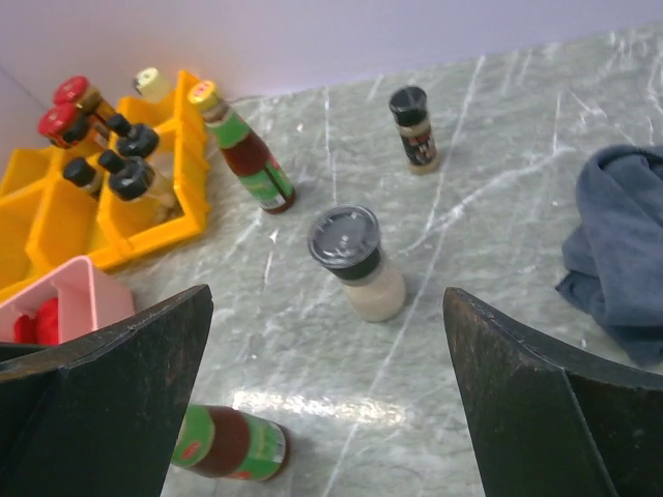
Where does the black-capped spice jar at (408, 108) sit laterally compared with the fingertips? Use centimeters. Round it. Right by 8 centimeters
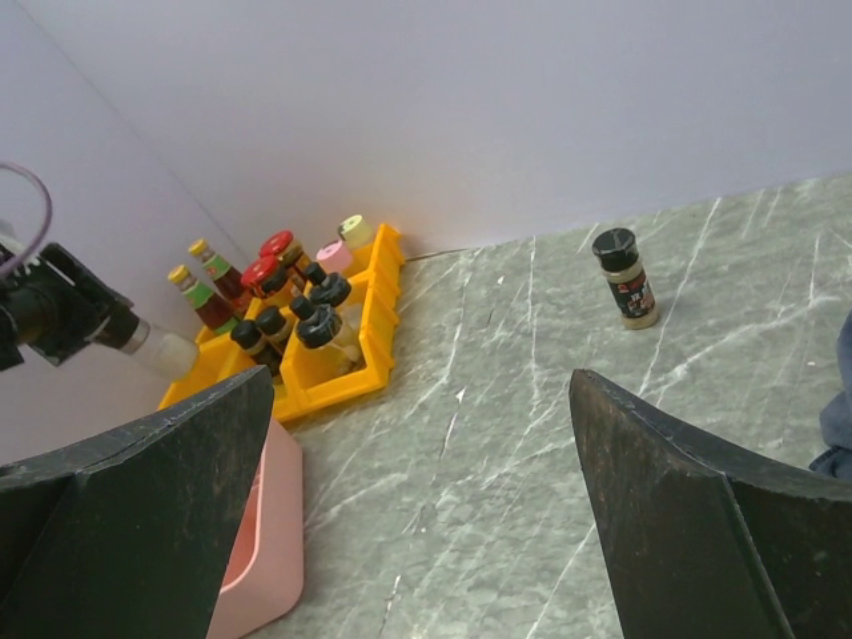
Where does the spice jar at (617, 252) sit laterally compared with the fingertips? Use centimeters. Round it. Right by 17 centimeters
